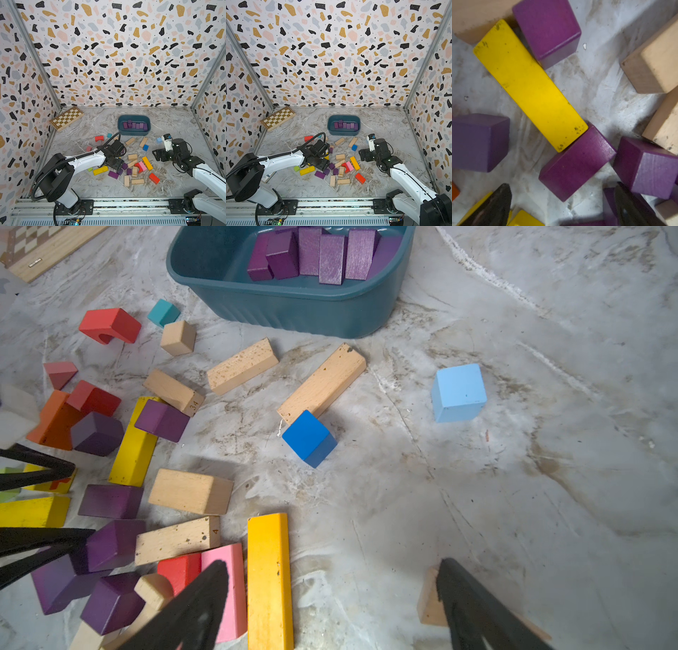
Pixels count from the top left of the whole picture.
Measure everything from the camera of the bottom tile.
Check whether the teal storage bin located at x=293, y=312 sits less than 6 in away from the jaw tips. no
